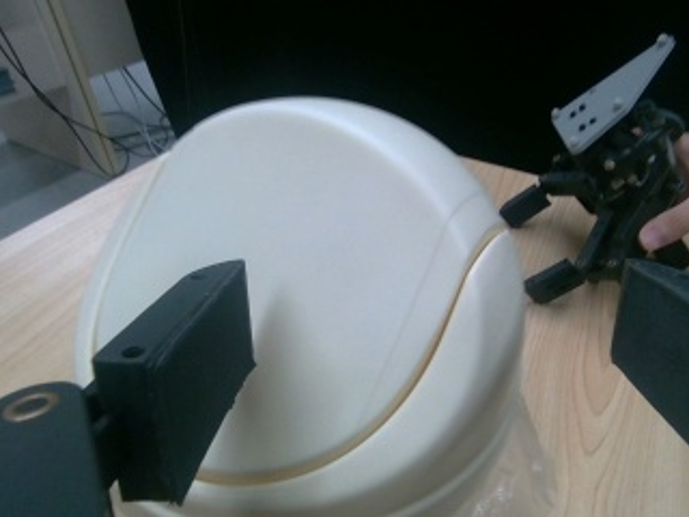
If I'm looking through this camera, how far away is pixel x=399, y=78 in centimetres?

Approx. 91.3 cm

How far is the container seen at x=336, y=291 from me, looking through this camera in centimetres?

Approx. 11.0 cm

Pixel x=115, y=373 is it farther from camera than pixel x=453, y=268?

No

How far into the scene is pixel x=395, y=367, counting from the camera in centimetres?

Approx. 10.3 cm

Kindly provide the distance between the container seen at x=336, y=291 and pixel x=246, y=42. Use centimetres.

Approx. 121.1 cm

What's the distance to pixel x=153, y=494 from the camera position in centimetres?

Approx. 6.9 cm

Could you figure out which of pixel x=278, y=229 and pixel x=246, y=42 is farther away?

Pixel x=246, y=42

